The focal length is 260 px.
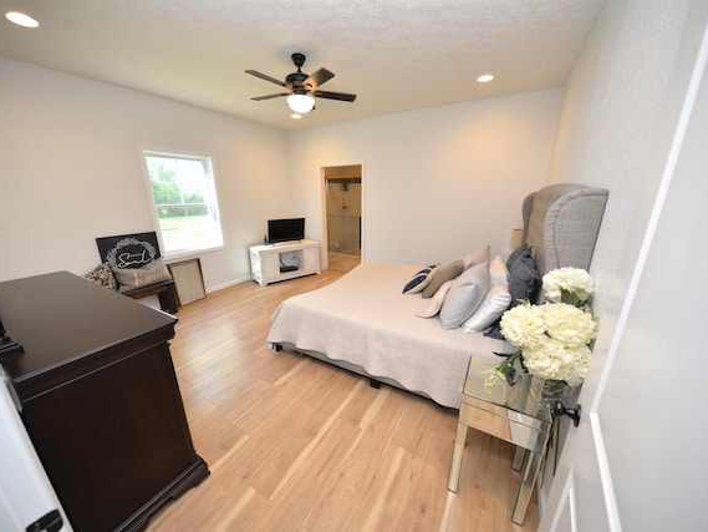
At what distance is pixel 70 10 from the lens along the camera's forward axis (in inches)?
64.0

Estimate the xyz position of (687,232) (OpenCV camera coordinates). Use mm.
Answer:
(534, -54, 415)

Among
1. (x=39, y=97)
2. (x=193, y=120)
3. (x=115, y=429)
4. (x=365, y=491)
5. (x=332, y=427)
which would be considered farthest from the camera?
(x=193, y=120)

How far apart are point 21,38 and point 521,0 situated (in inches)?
141

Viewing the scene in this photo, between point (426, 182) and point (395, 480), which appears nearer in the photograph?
point (395, 480)

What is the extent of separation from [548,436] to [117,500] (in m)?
1.82

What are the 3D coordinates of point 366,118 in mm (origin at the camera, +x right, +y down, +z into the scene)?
(193, -2316, 4030)

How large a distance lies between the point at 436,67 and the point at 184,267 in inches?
152

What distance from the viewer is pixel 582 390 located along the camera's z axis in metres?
0.73

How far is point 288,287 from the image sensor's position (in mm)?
4261

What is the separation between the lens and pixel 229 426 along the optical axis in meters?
1.68

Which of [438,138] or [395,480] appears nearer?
[395,480]

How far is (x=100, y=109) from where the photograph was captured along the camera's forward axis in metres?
2.70

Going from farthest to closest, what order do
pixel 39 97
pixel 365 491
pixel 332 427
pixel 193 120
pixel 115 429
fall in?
1. pixel 193 120
2. pixel 39 97
3. pixel 332 427
4. pixel 365 491
5. pixel 115 429

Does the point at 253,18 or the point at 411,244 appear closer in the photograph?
the point at 253,18

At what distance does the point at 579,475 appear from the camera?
2.14 ft

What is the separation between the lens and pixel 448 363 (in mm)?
1606

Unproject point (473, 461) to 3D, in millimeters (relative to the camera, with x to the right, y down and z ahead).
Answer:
(680, 1111, 1467)

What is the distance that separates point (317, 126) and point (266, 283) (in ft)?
9.40

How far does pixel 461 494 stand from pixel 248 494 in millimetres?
1088

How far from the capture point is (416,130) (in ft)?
12.2

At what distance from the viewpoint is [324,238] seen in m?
4.97

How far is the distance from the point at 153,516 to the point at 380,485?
1.10 m
